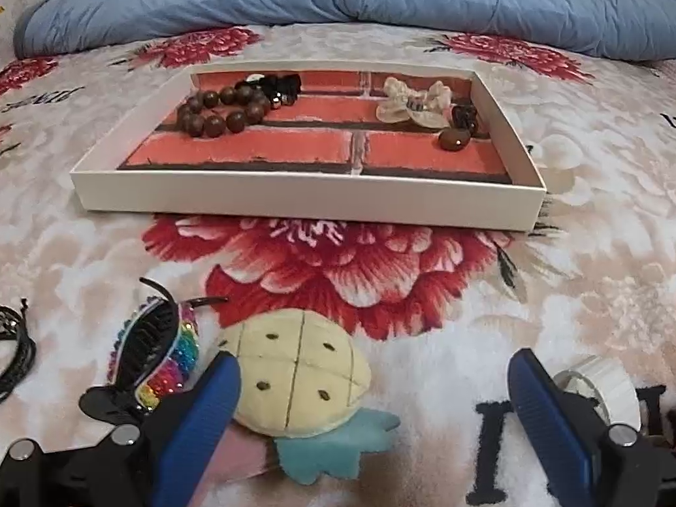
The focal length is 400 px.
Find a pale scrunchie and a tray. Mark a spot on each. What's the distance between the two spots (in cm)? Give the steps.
Pale scrunchie: pixel (414, 102), depth ≈ 35.2 cm
Tray: pixel (306, 200), depth ≈ 24.0 cm
Difference across the image ≈ 12.9 cm
Depth difference = 35.2 - 24.0 = 11.2 cm
Total distance = √(difference across the image² + depth difference²) = √(12.9² + 11.2²) = 17.1 cm
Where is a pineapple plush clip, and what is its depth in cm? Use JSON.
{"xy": [303, 389], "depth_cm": 12.9}
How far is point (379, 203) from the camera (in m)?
0.240
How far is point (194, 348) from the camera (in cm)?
16.6
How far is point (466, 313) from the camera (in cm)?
20.3
